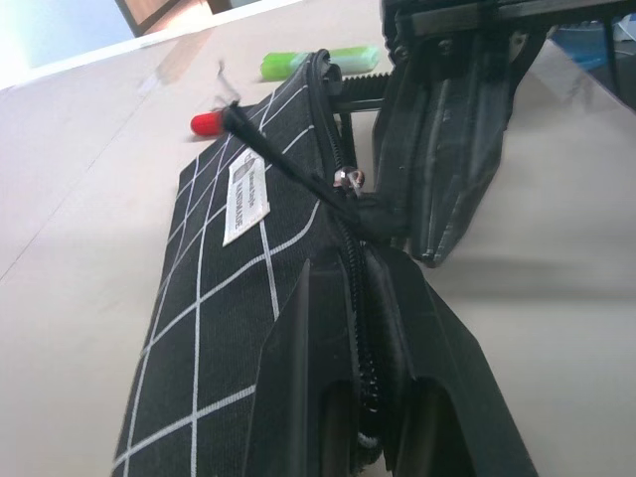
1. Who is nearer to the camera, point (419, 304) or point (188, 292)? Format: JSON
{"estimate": "point (419, 304)"}
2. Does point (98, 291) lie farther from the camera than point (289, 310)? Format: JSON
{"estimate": true}
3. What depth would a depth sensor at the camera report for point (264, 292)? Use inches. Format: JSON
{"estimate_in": 5}
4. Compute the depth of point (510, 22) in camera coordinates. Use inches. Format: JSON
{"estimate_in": 4}
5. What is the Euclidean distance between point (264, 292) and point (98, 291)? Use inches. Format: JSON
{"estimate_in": 6}
